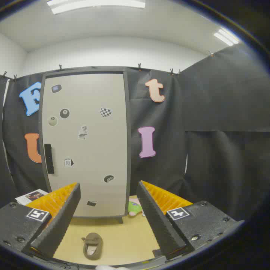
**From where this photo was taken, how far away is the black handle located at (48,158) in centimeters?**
About 41.8 centimetres

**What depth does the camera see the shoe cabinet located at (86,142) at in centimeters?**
About 47.2 centimetres

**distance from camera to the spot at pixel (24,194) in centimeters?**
About 68.0 centimetres

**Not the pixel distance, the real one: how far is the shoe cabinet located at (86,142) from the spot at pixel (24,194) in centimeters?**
About 113.3 centimetres

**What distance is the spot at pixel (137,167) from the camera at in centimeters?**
About 112.0 centimetres

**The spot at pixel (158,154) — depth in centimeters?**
About 116.8 centimetres

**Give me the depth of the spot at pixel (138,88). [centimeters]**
About 113.0 centimetres

